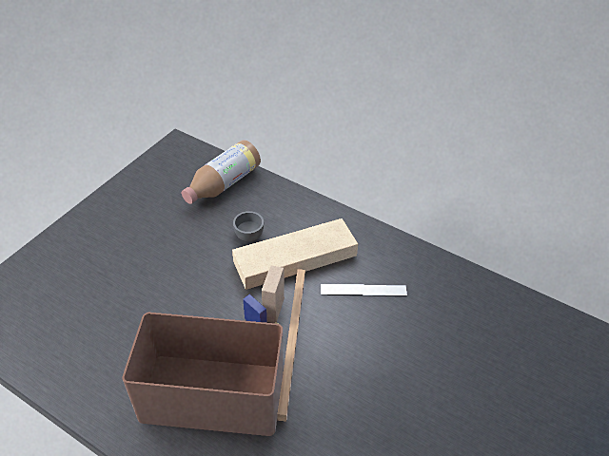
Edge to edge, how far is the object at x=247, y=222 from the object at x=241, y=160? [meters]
0.072 m
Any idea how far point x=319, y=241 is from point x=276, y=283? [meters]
0.161 m
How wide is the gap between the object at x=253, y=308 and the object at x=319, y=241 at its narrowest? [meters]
0.052 m
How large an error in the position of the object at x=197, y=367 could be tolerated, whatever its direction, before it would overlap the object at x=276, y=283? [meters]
0.078 m
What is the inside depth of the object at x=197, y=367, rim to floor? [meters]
0.114 m
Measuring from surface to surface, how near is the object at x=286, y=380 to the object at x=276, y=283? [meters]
0.017 m
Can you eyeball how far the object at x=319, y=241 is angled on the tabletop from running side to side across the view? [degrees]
22°
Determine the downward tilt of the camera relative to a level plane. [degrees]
47°
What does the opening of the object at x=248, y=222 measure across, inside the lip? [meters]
0.049 m
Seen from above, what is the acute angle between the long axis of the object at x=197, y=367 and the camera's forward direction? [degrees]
86°
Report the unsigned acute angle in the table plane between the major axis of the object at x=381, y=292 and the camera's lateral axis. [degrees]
1°
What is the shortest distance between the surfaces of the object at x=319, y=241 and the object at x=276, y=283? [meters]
0.029 m
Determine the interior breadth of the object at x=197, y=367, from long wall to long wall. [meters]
0.109 m
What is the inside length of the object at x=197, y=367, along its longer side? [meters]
0.197 m
